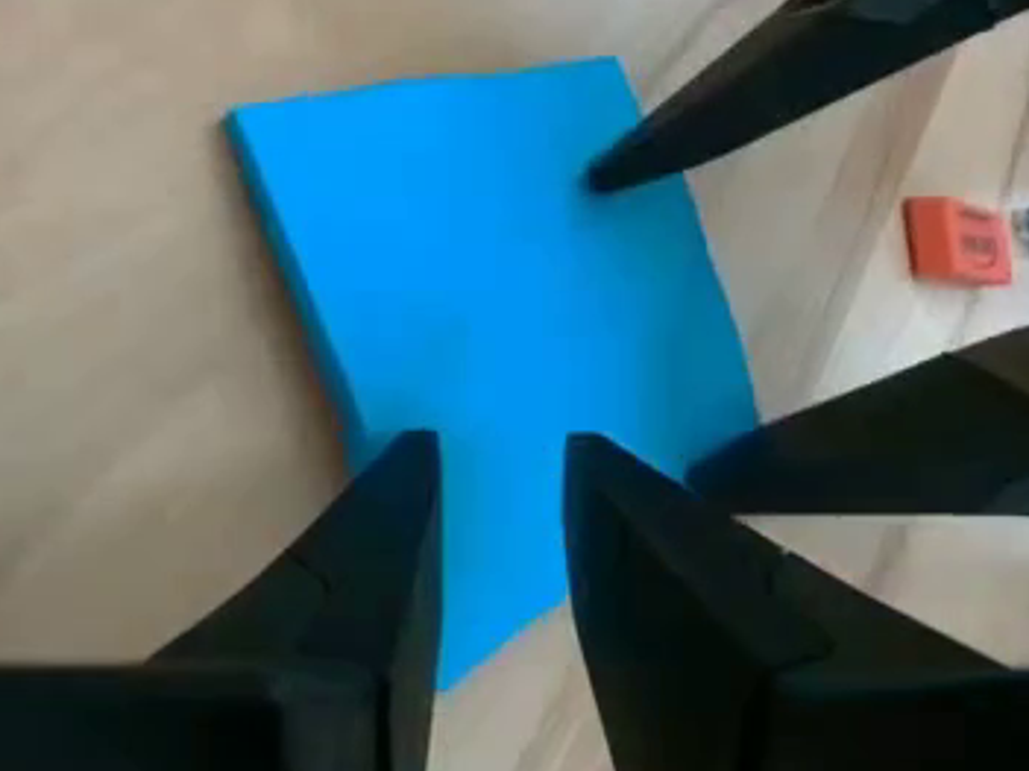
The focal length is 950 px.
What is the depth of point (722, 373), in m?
0.147
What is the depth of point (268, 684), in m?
0.034
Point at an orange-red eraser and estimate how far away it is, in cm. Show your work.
Pixel: (960, 253)
Endpoints: (957, 200), (957, 282)
Size in the image = 282 - 200 = 82 px
Real size ≈ 1.9 cm
Distance from the camera = focal length * real size / size in the image = 950 * 1.9 / 82 = 22.0 cm
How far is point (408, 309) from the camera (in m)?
0.112
